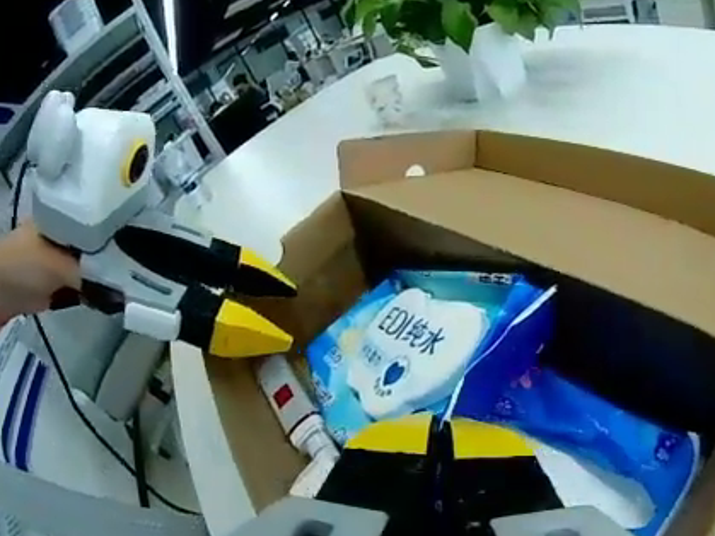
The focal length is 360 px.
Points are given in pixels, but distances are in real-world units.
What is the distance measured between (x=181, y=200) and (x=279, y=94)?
422.3 centimetres

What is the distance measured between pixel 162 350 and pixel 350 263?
4.542ft

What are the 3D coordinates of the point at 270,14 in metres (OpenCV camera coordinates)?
(-1.710, -4.102, 4.829)

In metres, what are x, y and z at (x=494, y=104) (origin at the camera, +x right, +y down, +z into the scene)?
(0.207, -0.259, 0.498)

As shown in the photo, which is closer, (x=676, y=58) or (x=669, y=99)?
(x=669, y=99)

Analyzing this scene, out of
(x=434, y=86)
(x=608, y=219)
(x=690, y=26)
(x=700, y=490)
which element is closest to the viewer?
(x=700, y=490)

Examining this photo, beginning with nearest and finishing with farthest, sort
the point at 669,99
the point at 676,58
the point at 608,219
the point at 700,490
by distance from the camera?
1. the point at 700,490
2. the point at 608,219
3. the point at 669,99
4. the point at 676,58

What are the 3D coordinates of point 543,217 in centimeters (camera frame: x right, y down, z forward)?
(10.6, -2.9, 18.6)

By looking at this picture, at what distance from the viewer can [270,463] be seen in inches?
6.51

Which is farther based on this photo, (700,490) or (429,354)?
(429,354)

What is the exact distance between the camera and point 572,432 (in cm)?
11.6

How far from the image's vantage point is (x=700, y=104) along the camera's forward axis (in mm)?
252

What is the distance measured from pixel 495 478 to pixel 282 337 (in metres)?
0.154

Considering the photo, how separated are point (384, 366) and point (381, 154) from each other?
0.181m

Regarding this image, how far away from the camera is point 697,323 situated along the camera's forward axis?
0.077 m

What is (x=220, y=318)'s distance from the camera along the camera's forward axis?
182 millimetres

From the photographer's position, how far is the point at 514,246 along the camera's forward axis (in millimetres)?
148

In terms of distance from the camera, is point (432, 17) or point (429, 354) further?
point (432, 17)

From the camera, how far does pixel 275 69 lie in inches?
207.22

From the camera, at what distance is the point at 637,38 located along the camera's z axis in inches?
18.83

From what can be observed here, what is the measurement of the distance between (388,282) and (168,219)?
0.159m

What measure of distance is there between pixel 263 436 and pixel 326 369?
0.060 m

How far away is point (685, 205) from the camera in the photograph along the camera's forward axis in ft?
0.545
